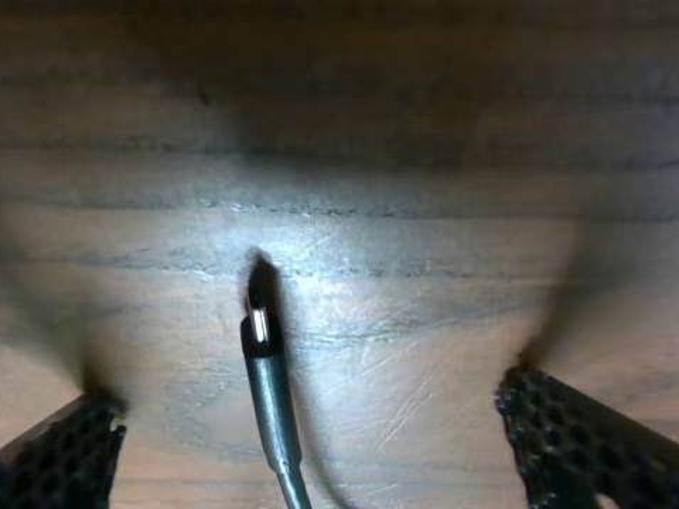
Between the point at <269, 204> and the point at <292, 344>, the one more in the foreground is the point at <269, 204>.
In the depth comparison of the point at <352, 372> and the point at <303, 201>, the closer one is the point at <303, 201>.
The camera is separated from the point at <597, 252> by 8 centimeters.
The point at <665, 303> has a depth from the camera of 9 centimeters.
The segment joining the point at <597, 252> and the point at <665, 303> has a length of 2 centimeters.
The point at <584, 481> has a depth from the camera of 8 centimeters.
